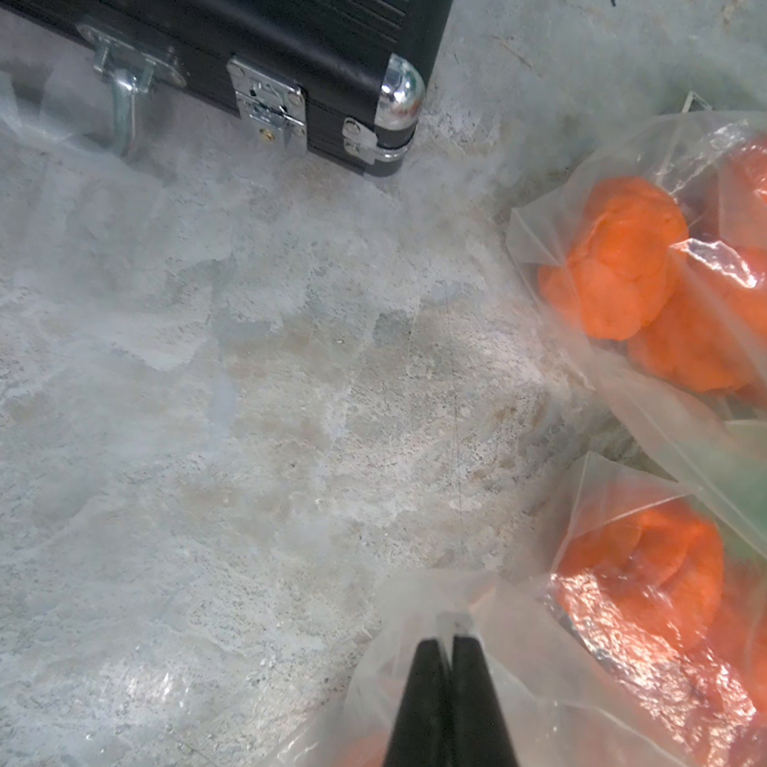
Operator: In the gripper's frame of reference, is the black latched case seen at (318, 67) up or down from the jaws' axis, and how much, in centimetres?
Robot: up 11.6
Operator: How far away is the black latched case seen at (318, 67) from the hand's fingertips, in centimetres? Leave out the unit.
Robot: 17.3
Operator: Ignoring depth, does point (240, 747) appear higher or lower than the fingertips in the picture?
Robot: lower
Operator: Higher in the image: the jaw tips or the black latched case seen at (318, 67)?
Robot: the black latched case seen at (318, 67)
